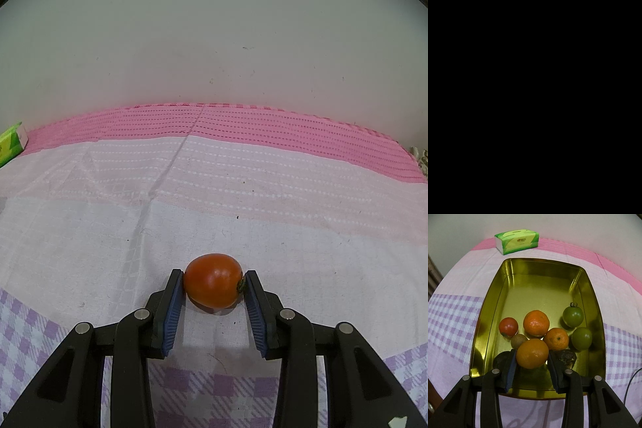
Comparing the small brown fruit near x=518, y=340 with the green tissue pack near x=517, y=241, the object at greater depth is the green tissue pack.
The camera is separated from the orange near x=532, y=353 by 9.3 cm.
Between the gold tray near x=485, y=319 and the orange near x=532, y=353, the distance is 9.0 cm.
